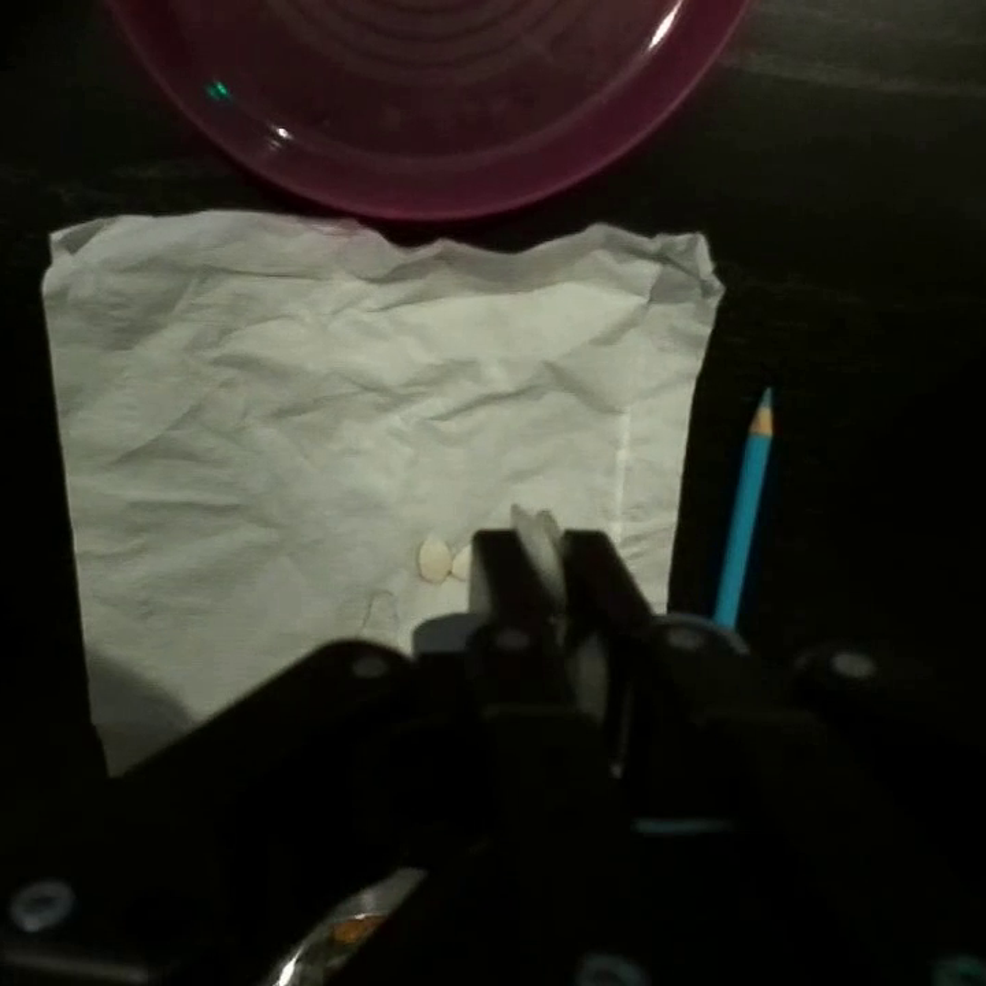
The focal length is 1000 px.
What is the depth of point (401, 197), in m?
0.287
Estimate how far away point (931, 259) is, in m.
0.306
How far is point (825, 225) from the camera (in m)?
0.304
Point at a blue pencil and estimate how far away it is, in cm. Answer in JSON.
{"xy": [756, 460], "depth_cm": 32.3}
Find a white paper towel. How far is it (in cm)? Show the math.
Pixel: (336, 388)
Edge pixels: (70, 500), (686, 427)
Size in pixels = sqrt((686 - 70)^2 + (500 - 427)^2) = 620 px
Physical size ≈ 20.4 cm
Depth = focal length * physical size / size in pixels = 1000 * 20.4 / 620 = 32.9 cm
